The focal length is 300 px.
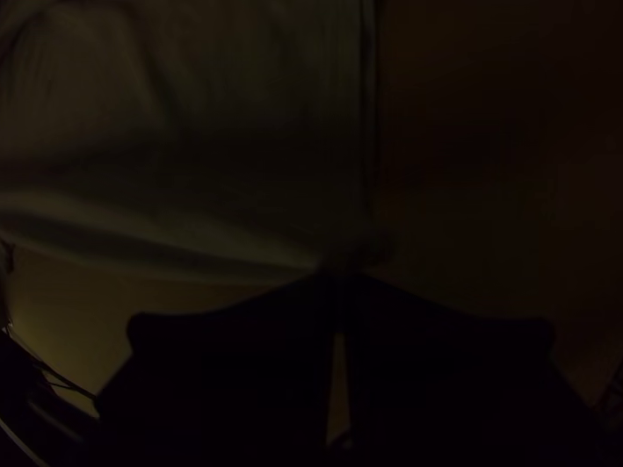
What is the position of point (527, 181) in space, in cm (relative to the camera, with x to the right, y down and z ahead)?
(12.9, -2.8, 14.5)

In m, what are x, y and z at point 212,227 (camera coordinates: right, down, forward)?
(-0.051, -0.002, 0.148)

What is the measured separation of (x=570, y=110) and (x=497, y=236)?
0.321 ft

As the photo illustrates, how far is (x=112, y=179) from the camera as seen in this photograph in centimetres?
15.3

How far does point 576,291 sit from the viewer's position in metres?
0.164

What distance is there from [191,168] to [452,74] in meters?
0.147

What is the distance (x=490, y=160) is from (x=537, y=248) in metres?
0.072

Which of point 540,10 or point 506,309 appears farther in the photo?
point 506,309

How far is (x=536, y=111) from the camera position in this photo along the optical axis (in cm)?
13.0

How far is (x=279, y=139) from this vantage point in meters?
0.135

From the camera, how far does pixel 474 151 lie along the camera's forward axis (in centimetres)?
14.5

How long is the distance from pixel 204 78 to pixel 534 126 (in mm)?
197

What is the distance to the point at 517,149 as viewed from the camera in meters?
0.140

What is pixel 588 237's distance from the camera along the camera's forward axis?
0.149 meters

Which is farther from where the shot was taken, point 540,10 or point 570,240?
point 570,240

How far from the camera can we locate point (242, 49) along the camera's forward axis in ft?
0.464

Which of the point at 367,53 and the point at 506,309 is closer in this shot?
the point at 367,53

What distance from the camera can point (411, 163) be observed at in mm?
152

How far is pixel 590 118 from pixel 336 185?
0.584 ft

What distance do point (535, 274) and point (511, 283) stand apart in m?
0.020

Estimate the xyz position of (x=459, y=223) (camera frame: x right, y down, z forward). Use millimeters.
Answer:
(85, -4, 159)
